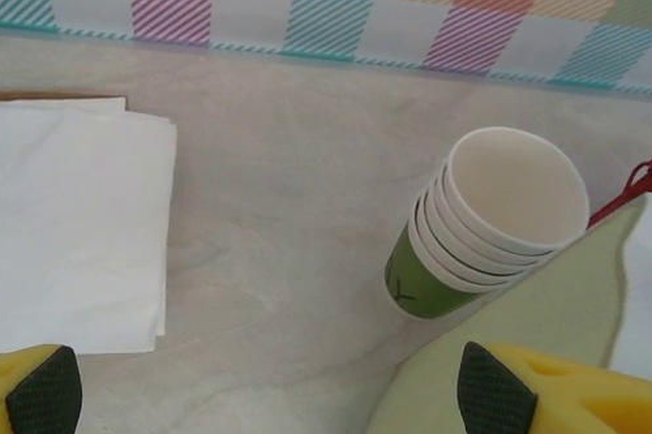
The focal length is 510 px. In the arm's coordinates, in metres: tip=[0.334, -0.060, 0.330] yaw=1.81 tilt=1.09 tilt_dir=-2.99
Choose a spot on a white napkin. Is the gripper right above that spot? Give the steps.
White napkin: at (21, 231)
Where the gripper would land: below the picture
Gap right in the picture ≈ -0.140 m
Gap up in the picture ≈ 0.162 m
Picture right, in the arm's axes = (cos(yaw), sin(yaw)) = (cos(1.81), sin(1.81)) = (-0.237, 0.972)
Picture up, in the arm's axes = (-sin(yaw), cos(yaw)) = (-0.972, -0.237)
Move = gap right · picture right + gap up · picture up = -0.140 · (-0.237, 0.972) + 0.162 · (-0.972, -0.237) = (-0.124, -0.174) m
Goal = tip + move = (0.334, -0.060) + (-0.124, -0.174) = (0.210, -0.234) m
Distance to move = √((-0.124)² + (-0.174)²) = 0.214 m
Lined up (within 0.02 m)? 0.214 ≥ 0.02, so no
